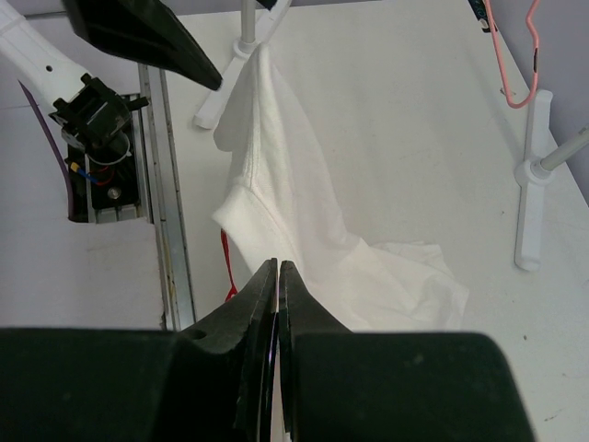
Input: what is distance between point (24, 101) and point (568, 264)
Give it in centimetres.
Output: 95.3 cm
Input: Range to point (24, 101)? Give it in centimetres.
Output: 59.9 cm
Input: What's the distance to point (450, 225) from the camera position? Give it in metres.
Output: 0.601 m
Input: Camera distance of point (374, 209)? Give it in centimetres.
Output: 59.7 cm
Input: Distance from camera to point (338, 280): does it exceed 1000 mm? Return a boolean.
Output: False
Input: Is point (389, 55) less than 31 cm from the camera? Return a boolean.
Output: False
